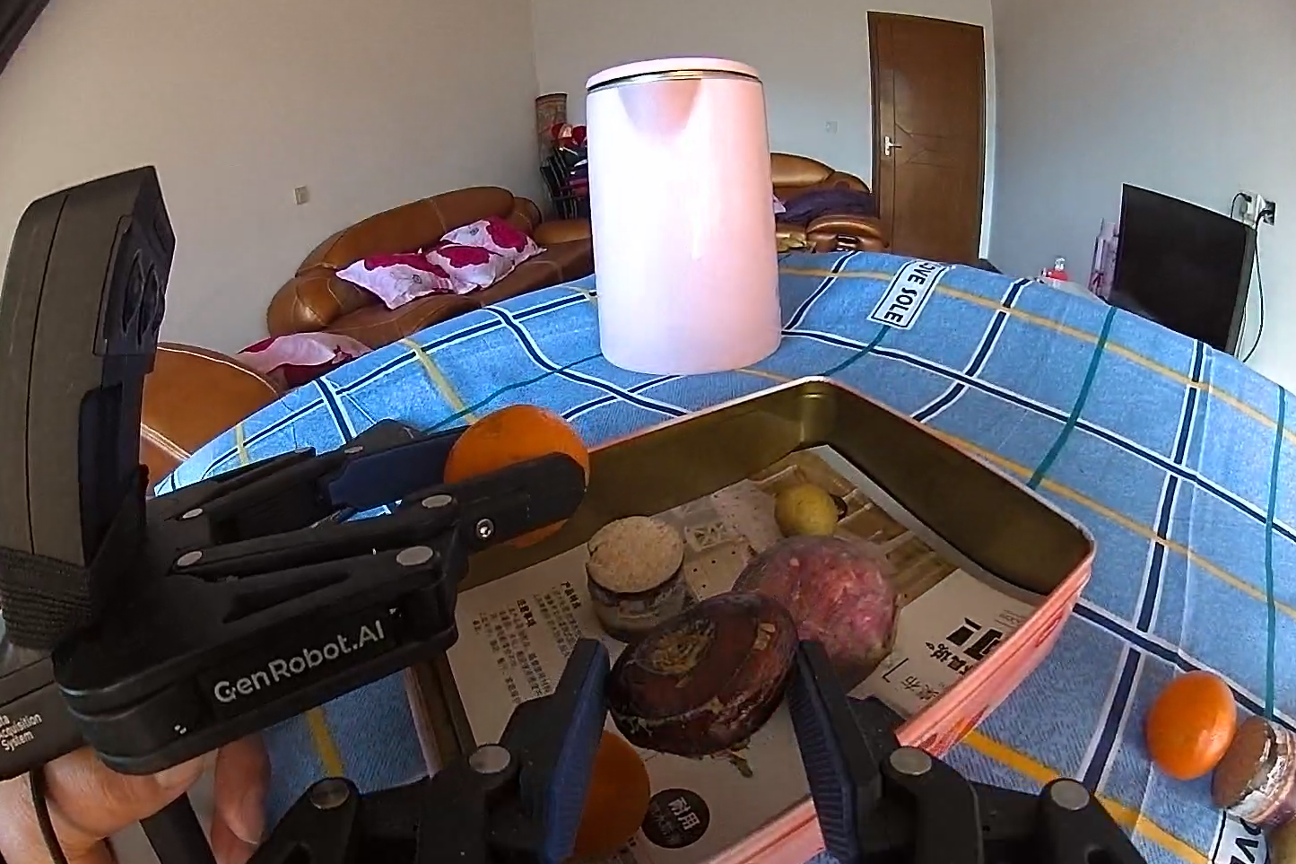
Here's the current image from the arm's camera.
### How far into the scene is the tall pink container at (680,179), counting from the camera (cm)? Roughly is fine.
That's 29 cm.

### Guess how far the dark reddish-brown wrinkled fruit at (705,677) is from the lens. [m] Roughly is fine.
0.10 m.

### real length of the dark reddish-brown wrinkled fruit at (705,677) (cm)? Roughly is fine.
I'd say 4 cm.

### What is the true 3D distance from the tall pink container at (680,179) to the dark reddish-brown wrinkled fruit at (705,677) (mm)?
Close to 301 mm.

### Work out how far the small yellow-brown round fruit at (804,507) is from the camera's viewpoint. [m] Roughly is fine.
0.21 m or so.

